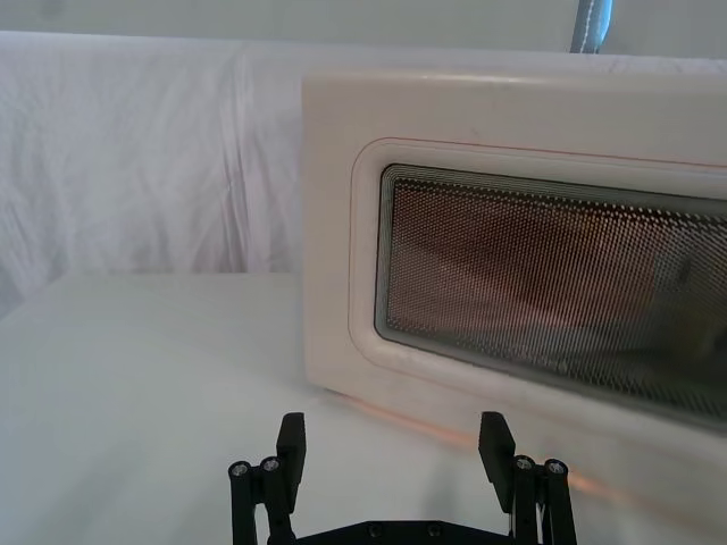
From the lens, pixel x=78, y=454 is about 31.4 centimeters away.
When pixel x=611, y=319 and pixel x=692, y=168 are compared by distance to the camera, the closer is pixel x=692, y=168.
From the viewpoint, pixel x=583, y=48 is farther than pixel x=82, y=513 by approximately 59.0 centimeters.
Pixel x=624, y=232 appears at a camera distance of 24.7 centimeters.
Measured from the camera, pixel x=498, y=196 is 27.3 centimeters away.
